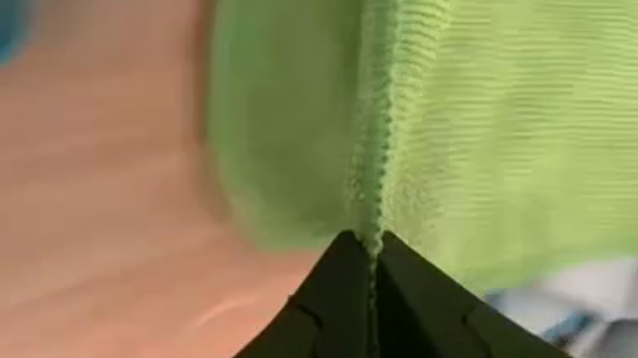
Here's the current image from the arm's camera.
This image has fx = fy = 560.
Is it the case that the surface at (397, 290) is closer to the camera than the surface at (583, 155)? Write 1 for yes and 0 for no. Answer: 1
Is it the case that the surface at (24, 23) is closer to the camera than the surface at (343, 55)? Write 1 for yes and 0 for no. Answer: 1
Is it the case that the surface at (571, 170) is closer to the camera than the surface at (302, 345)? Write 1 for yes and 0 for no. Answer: 0
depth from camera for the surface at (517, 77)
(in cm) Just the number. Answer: 15.2
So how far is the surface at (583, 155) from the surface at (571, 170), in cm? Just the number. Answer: 0.6
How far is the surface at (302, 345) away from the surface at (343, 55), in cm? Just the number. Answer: 8.4
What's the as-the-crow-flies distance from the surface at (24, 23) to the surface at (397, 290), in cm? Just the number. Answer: 8.2
